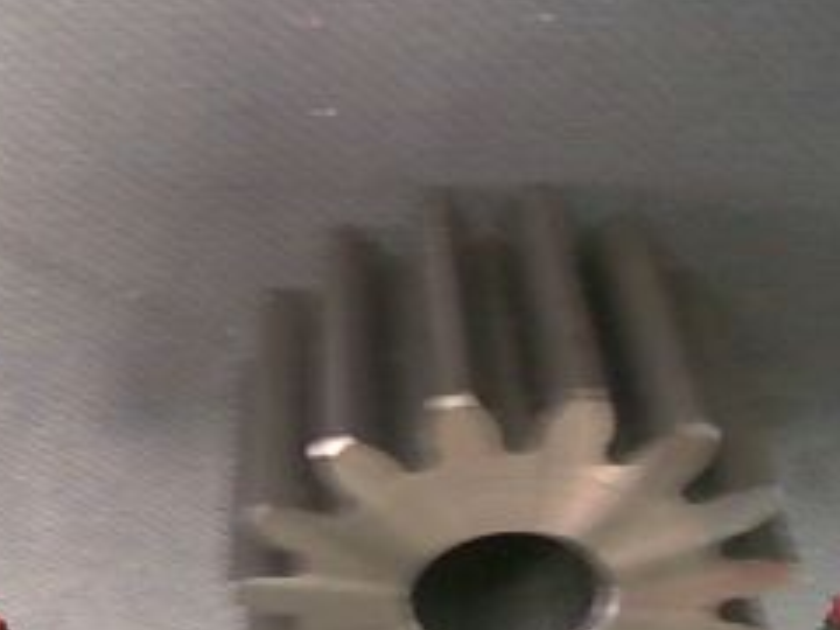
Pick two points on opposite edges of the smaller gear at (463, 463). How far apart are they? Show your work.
True span ≈ 3.8 cm
Edge pixels: (242, 445), (776, 490)
Span in pixels = √((776 − 242)² + (490 − 445)²) = 536 px
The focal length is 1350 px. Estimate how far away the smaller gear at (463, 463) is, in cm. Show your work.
Distance from the camera = focal length × true span / span in pixels = 1350 × 3.8 / 536 = 9.6 cm
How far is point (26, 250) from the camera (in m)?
0.110
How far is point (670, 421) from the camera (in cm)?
9.0
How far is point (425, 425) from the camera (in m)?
0.091
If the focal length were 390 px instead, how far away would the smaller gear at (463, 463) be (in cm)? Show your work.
Distance from the camera = focal length × true span / span in pixels = 390 × 3.8 / 536 = 2.8 cm
